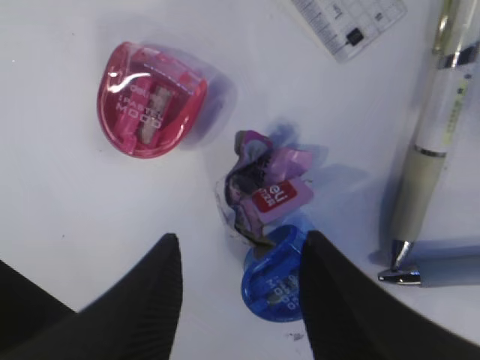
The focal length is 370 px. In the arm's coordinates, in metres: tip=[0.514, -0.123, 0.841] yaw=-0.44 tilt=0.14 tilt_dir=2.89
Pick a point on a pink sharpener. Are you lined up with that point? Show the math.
Pink sharpener: pixel (150, 101)
Going straight down, the gripper lands at: (241, 224)
Error right in the picture: about -0.037 m
Error up in the picture: about 0.037 m
Picture right, in the arm's axes = (cos(yaw), sin(yaw)) = (cos(-0.44), sin(-0.44)) = (0.905, -0.426)
Picture up, in the arm's axes = (-sin(yaw), cos(yaw)) = (0.426, 0.905)
Move = error right * picture right + error up * picture up = -0.037 * (0.905, -0.426) + 0.037 * (0.426, 0.905) = (-0.018, 0.049) m
Goal = tip + move = (0.514, -0.123) + (-0.018, 0.049) = (0.496, -0.074) m
Length of the move = sqrt((-0.018)^2 + 0.049^2) = 0.052 m
Lined up (within 0.02 m)? 0.052 >= 0.02, so no
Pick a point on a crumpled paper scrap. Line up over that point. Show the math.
Crumpled paper scrap: pixel (259, 192)
Going straight down, the gripper lands at: (241, 224)
Error right in the picture: about 0.005 m
Error up in the picture: about 0.008 m
Picture right, in the arm's axes = (cos(yaw), sin(yaw)) = (cos(-0.44), sin(-0.44)) = (0.905, -0.426)
Picture up, in the arm's axes = (-sin(yaw), cos(yaw)) = (0.426, 0.905)
Move = error right * picture right + error up * picture up = 0.005 * (0.905, -0.426) + 0.008 * (0.426, 0.905) = (0.008, 0.005) m
Goal = tip + move = (0.514, -0.123) + (0.008, 0.005) = (0.522, -0.118) m
Length of the move = sqrt(0.008^2 + 0.005^2) = 0.009 m
Lined up before moving (within 0.02 m)? 0.009 < 0.02, so yes
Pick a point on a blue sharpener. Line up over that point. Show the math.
Blue sharpener: pixel (276, 276)
Going straight down, the gripper lands at: (241, 224)
Error right in the picture: about 0.013 m
Error up in the picture: about -0.035 m
Picture right, in the arm's axes = (cos(yaw), sin(yaw)) = (cos(-0.44), sin(-0.44)) = (0.905, -0.426)
Picture up, in the arm's axes = (-sin(yaw), cos(yaw)) = (0.426, 0.905)
Move = error right * picture right + error up * picture up = 0.013 * (0.905, -0.426) + (-0.035) * (0.426, 0.905) = (-0.003, -0.037) m
Goal = tip + move = (0.514, -0.123) + (-0.003, -0.037) = (0.511, -0.160) m
Length of the move = sqrt((-0.003)^2 + (-0.037)^2) = 0.037 m
Lined up before moving (within 0.02 m)? 0.037 >= 0.02, so no
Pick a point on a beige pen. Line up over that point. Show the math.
Beige pen: pixel (439, 134)
Going straight down, the gripper lands at: (241, 224)
Error right in the picture: about 0.070 m
Error up in the picture: about 0.027 m
Picture right, in the arm's axes = (cos(yaw), sin(yaw)) = (cos(-0.44), sin(-0.44)) = (0.905, -0.426)
Picture up, in the arm's axes = (-sin(yaw), cos(yaw)) = (0.426, 0.905)
Move = error right * picture right + error up * picture up = 0.070 * (0.905, -0.426) + 0.027 * (0.426, 0.905) = (0.075, -0.005) m
Goal = tip + move = (0.514, -0.123) + (0.075, -0.005) = (0.589, -0.128) m
Length of the move = sqrt(0.075^2 + (-0.005)^2) = 0.075 m
Lined up before moving (within 0.02 m)? 0.075 >= 0.02, so no
